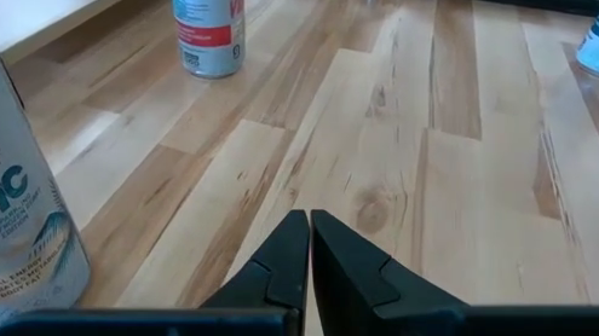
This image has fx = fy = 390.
[request] The surface at (72,204) or the surface at (261,76), farther from camera?
[A] the surface at (261,76) [B] the surface at (72,204)
[reply] A
[request] Please compute the straight-line distance between the surface at (72,204) and the surface at (44,253).
[A] 0.118 metres [B] 0.084 metres [C] 0.166 metres [D] 0.060 metres
[reply] B
[request] Give me the direct distance from the surface at (261,76) to the surface at (107,76).
[A] 0.134 metres [B] 0.250 metres
[reply] A
[request] Give the 3D distance separating the surface at (489,260) and the surface at (458,236). Use m.
[reply] 0.020 metres
[request] Let me know whether the surface at (458,236) is farther from the camera than 0.1 metres.
[A] Yes [B] No
[reply] A
[request] Need depth of the surface at (59,207) from the camera.
[A] 0.158 metres [B] 0.093 metres
[reply] A
